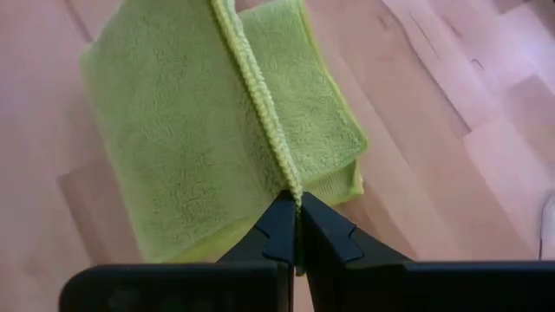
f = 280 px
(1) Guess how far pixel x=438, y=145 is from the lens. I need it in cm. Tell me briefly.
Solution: In camera coordinates, pixel x=438, y=145 has a depth of 20 centimeters.
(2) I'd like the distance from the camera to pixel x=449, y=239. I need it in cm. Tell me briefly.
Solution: Pixel x=449, y=239 appears at a camera distance of 19 centimeters.
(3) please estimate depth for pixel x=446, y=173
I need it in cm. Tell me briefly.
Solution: The range from the camera to pixel x=446, y=173 is 20 centimeters.
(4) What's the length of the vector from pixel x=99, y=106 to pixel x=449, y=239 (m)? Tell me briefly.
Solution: Taking depth into account, pixel x=99, y=106 and pixel x=449, y=239 are 0.24 meters apart.
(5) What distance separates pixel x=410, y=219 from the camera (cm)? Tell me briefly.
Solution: The depth of pixel x=410, y=219 is 19 centimeters.
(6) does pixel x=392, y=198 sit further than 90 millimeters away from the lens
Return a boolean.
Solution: True
